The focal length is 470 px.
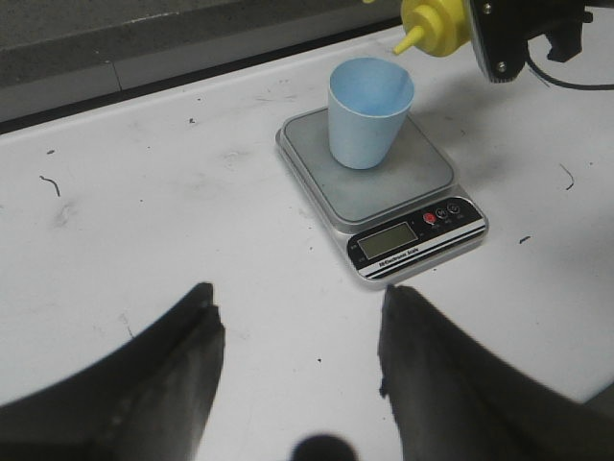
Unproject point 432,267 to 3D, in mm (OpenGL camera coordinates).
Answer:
(116, -54, -440)

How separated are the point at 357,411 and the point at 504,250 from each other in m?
0.213

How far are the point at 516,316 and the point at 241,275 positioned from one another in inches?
9.71

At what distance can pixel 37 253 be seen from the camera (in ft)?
1.387

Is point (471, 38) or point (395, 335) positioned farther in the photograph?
point (471, 38)

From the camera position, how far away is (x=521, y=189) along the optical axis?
504 millimetres

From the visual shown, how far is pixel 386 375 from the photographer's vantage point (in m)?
0.119

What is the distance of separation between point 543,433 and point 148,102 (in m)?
0.546

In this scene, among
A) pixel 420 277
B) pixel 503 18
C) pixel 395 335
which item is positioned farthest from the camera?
pixel 420 277

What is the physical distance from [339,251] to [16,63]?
1.158 ft

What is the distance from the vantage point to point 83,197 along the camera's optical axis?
1.510 ft

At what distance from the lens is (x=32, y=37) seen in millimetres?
445

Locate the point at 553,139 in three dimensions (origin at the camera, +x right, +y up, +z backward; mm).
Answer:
(285, 81, -551)

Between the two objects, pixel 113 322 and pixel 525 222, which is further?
pixel 525 222

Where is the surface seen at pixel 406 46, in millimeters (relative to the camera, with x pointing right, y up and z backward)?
(77, 127, -371)

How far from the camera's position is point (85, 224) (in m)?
0.443

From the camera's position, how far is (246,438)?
1.140 ft

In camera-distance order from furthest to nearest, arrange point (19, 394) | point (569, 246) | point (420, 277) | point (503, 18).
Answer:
1. point (569, 246)
2. point (420, 277)
3. point (19, 394)
4. point (503, 18)

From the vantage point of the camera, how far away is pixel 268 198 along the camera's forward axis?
474mm

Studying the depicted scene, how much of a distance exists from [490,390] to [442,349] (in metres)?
0.014

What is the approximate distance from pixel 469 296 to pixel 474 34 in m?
0.224

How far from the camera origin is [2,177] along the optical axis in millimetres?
468

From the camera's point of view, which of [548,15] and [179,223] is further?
[179,223]
